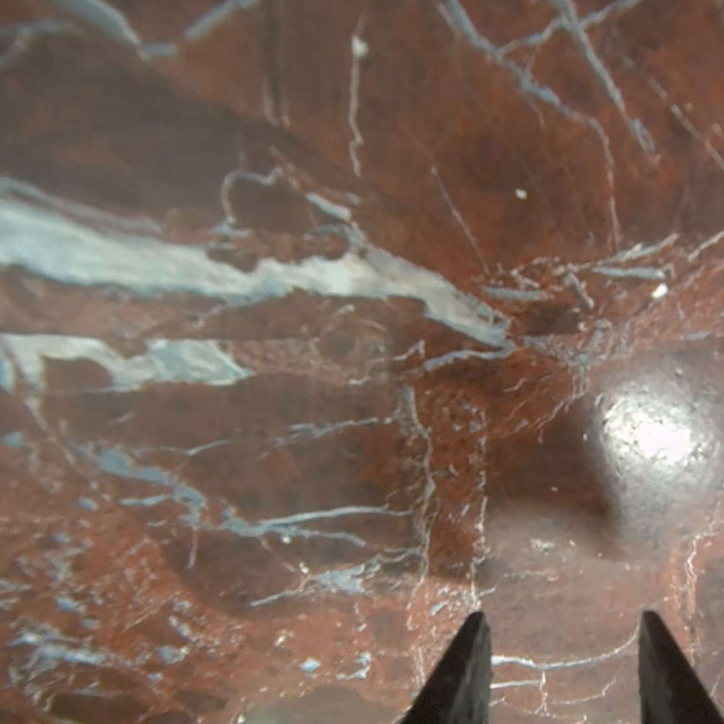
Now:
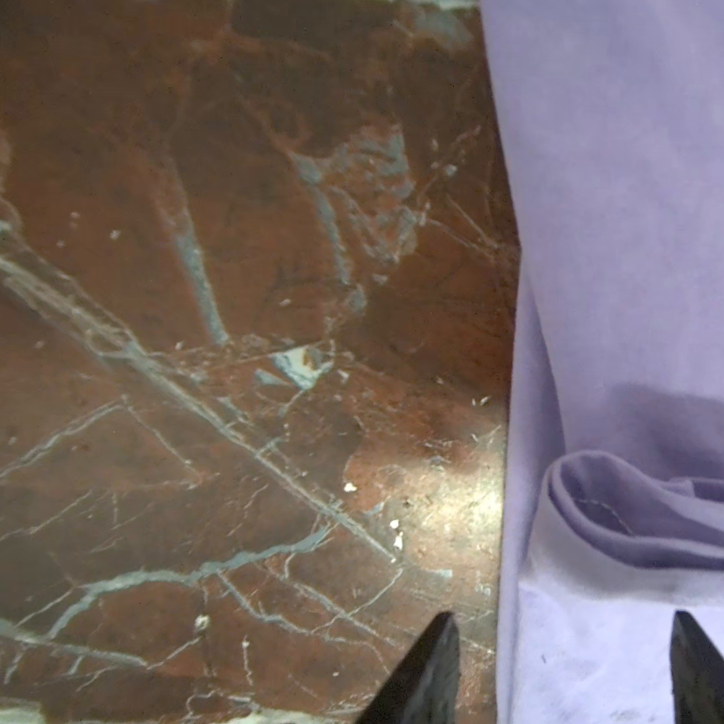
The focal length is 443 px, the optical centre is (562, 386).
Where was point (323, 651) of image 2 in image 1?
[510, 121]
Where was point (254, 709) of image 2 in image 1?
[354, 247]
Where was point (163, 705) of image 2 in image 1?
[172, 186]
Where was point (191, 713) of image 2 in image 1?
[230, 225]
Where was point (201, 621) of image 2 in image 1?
out of view
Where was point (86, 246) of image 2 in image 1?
out of view
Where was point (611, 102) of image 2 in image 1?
out of view
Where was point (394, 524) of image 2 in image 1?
out of view
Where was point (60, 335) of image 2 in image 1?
out of view
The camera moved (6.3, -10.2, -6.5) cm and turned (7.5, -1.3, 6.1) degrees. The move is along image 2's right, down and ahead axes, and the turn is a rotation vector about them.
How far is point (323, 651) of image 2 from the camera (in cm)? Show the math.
In image 1: (510, 121)
Lens distortion: small, but non-square pixels can throw off triangulation
Estimated depth ≈ 13.4 cm
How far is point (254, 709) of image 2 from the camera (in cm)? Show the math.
In image 1: (354, 247)
Lens distortion: small, but non-square pixels can throw off triangulation
Estimated depth ≈ 13.8 cm
